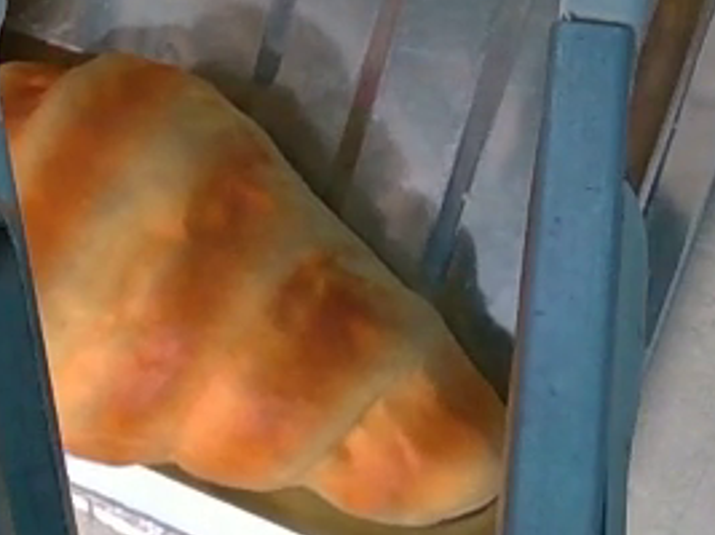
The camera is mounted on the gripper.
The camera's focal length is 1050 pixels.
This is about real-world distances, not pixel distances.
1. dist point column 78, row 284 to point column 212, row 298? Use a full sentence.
Point column 78, row 284 and point column 212, row 298 sit about 0.9 inches from each other.
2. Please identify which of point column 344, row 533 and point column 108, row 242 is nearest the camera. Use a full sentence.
Comparing point column 344, row 533 with point column 108, row 242, the nearer to the camera is point column 108, row 242.
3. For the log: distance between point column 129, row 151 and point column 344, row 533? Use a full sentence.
Measured in 3D, the distance from point column 129, row 151 to point column 344, row 533 is 3.6 inches.
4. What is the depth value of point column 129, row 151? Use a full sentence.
Relative to the camera, point column 129, row 151 sits at a depth of 7.0 inches.
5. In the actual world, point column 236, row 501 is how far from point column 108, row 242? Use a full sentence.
A straight line from point column 236, row 501 to point column 108, row 242 would be 2.9 inches long.
